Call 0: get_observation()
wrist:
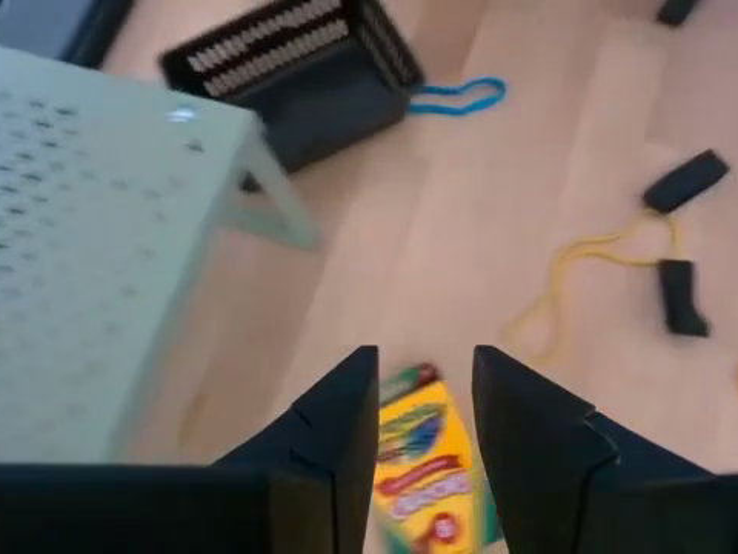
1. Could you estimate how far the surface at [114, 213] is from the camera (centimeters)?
20.4 cm.
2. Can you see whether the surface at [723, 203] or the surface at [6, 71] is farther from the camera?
The surface at [723, 203].
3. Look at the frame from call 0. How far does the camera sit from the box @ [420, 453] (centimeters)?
30.3 cm.
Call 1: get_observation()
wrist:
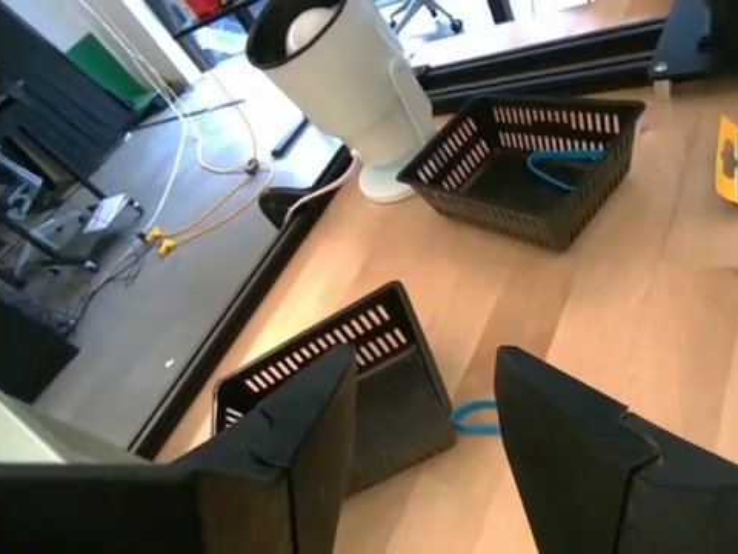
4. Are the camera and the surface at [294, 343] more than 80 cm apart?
No.
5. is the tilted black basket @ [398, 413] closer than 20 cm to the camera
No.
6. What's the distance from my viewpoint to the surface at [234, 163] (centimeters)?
309.2 cm.
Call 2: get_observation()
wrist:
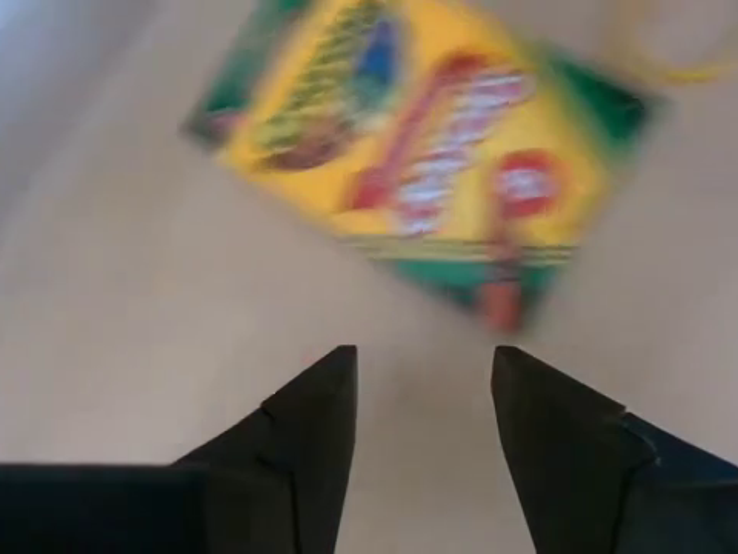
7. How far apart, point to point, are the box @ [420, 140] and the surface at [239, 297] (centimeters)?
7.1 cm.
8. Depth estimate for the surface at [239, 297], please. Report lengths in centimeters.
15.2 cm.
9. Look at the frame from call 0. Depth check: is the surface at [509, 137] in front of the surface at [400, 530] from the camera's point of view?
No.
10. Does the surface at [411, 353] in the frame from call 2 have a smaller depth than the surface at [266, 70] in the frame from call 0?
Yes.
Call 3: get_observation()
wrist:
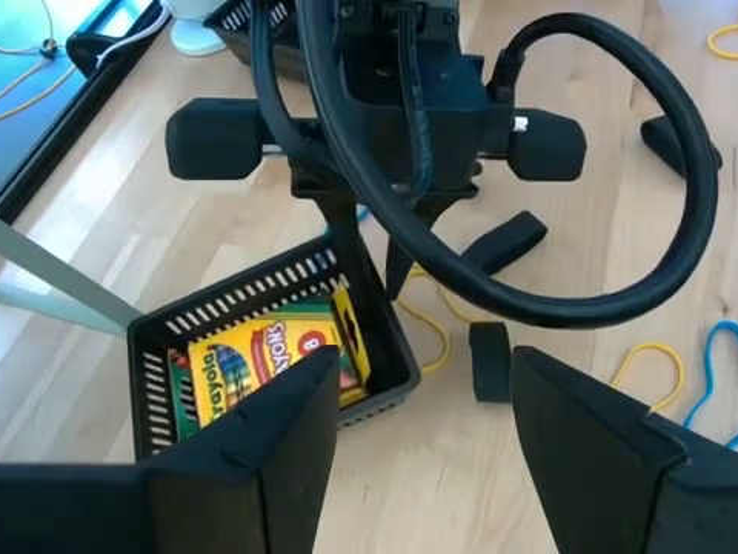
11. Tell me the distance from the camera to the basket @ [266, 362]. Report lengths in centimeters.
30.6 cm.
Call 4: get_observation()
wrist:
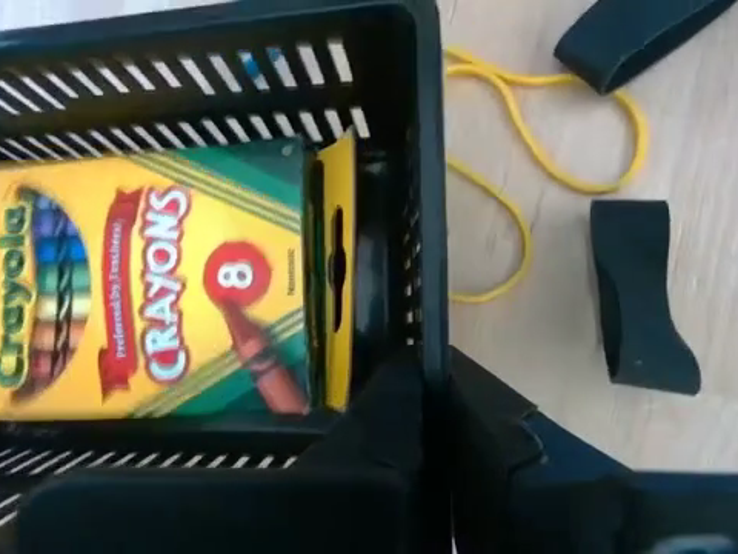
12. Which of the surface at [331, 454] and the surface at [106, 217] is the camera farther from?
The surface at [106, 217].
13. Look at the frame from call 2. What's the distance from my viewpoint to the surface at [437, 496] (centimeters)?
13.2 cm.
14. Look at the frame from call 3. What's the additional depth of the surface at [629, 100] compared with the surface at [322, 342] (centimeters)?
7.0 cm.
